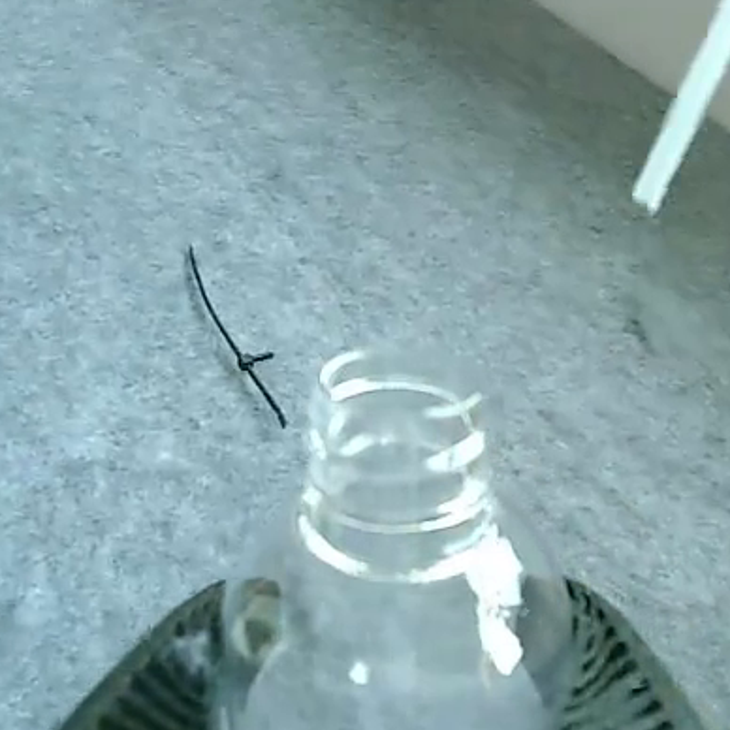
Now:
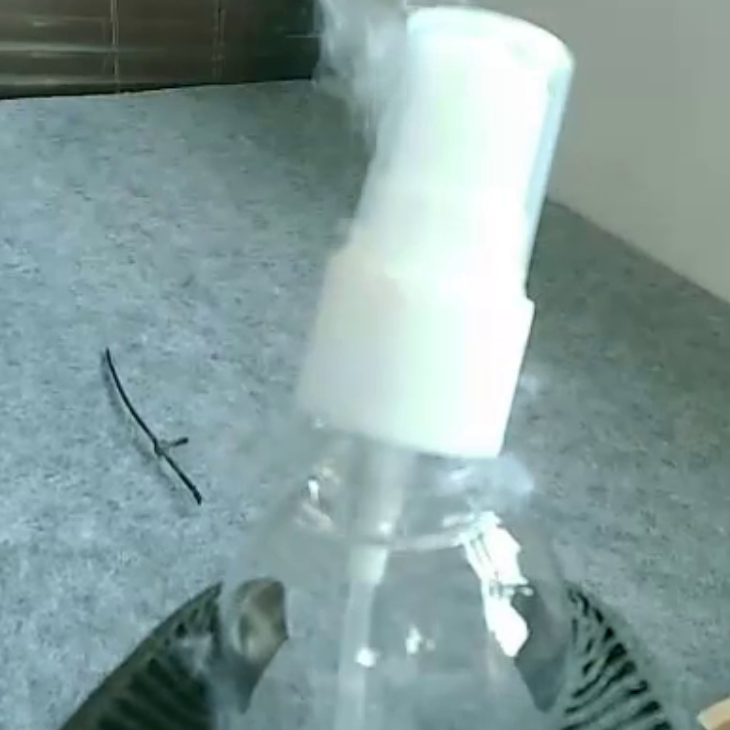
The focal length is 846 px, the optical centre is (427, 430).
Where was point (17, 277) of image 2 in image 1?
[98, 160]
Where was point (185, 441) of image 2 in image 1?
[270, 356]
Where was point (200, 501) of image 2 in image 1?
[284, 424]
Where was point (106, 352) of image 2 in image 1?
[189, 250]
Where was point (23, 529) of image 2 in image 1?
[100, 443]
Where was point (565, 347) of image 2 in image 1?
[688, 273]
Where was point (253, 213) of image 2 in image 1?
[347, 98]
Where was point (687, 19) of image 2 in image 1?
out of view
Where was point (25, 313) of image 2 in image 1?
[105, 201]
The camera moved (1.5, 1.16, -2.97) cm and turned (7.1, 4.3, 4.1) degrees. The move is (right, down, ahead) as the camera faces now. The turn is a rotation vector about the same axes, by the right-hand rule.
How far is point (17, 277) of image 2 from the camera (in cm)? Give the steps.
In image 1: (98, 160)
Lens distortion: small
With the camera's turn undone = (98, 160) rotated by (-7.1, -4.3, -4.1) degrees = (19, 291)
Parallax in y = 291 - 277 = 14 px
Pixels from centre = 291 - 430 = -139 px
Depth = (focal length * move down - pixels from centre * move ahead) / parallax = (846 * 1.16 - (-139) * (-2.97)) / 14 = (981.36 - 412.83) / 14 = 568.53 / 14 = 40.6 cm
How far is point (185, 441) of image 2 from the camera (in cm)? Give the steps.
In image 1: (270, 356)
Lens distortion: small
With the camera's turn undone = (270, 356) rotated by (-7.1, -4.3, -4.1) degrees = (202, 475)
Parallax in y = 475 - 441 = 34 px
Pixels from centre = 475 - 430 = 45 px
Depth = (focal length * move down - pixels from centre * move ahead) / parallax = (846 * 1.16 - 45 * (-2.97)) / 34 = (981.36 - (-133.65)) / 34 = 1115.01 / 34 = 32.8 cm
